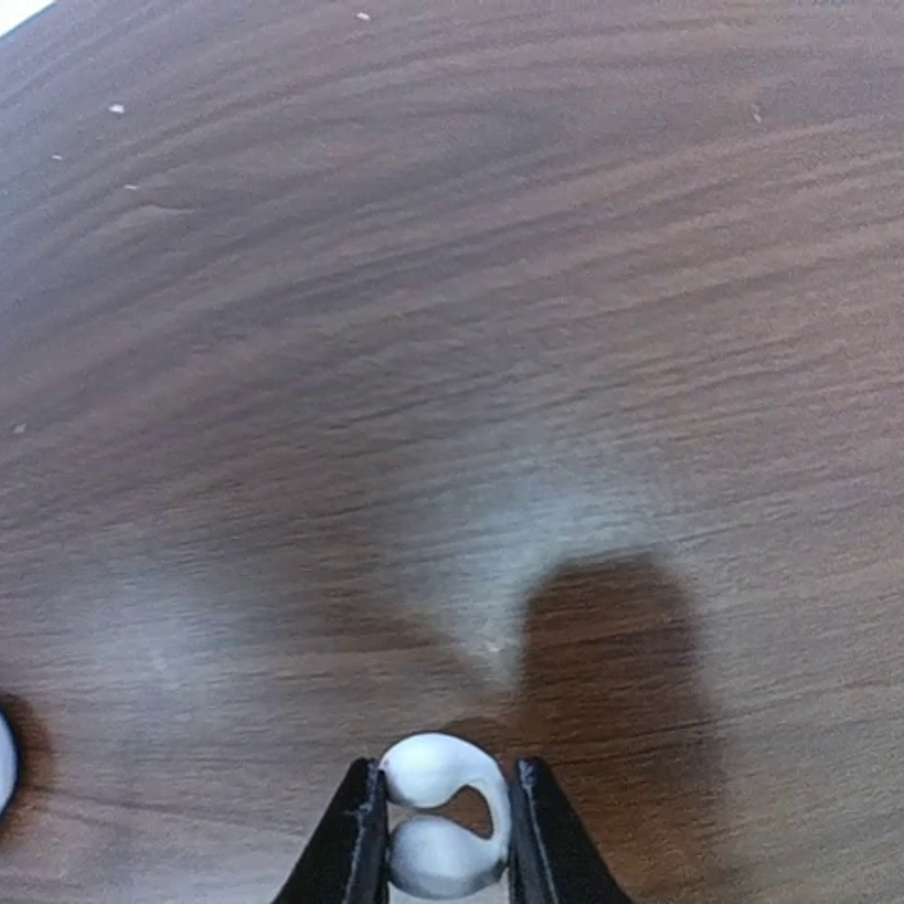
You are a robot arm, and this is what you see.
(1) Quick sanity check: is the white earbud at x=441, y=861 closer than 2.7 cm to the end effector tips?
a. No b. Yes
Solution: b
